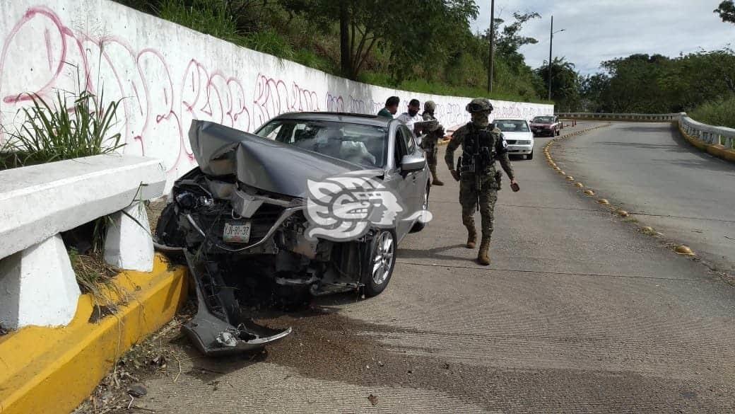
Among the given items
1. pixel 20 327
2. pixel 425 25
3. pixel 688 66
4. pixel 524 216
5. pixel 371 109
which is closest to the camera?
pixel 20 327

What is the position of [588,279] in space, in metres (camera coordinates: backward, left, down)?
(-5.66, -2.26, 0.75)

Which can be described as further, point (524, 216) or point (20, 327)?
point (524, 216)

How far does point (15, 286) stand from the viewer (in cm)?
280

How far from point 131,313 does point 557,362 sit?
2.84 m

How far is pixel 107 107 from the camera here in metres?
6.45

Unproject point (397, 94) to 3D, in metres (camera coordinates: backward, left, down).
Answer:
(-23.80, -1.29, -4.84)

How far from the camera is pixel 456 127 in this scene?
104 ft

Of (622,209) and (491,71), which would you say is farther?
(491,71)

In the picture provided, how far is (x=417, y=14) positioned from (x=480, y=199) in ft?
37.0

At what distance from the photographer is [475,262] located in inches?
245

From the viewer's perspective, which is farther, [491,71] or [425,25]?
[491,71]

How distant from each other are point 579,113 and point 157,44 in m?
78.8

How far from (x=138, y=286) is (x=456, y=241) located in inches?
171

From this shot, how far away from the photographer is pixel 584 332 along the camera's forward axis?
14.1 feet

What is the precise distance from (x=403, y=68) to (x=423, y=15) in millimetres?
1908

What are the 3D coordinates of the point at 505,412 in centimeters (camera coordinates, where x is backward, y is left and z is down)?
(-316, -79, 117)

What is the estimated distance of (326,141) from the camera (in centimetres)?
572

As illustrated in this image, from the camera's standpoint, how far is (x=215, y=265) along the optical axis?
4.27m

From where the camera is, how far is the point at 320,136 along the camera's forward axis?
5.79 metres

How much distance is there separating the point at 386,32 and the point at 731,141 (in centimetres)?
1407

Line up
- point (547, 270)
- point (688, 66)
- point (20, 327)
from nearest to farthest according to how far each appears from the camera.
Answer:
1. point (20, 327)
2. point (547, 270)
3. point (688, 66)

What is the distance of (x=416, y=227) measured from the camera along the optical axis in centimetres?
761
